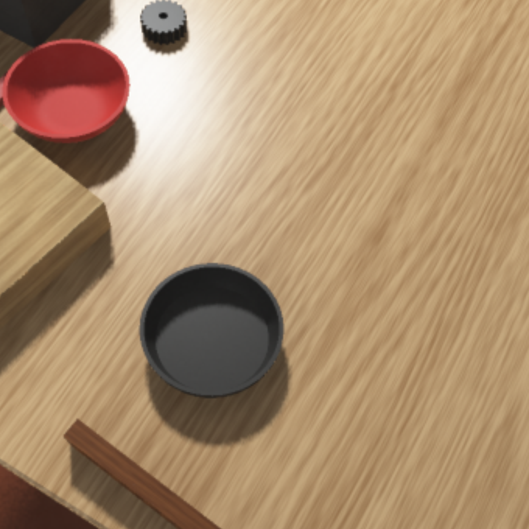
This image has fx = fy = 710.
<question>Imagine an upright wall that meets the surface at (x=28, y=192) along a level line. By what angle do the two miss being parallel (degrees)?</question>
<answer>90</answer>
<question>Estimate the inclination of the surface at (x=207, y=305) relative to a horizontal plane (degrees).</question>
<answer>0</answer>
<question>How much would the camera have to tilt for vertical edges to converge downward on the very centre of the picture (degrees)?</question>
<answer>29</answer>
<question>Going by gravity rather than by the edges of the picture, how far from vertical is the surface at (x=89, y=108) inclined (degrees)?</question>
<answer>90</answer>
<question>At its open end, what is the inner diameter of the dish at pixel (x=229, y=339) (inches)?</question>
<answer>3</answer>
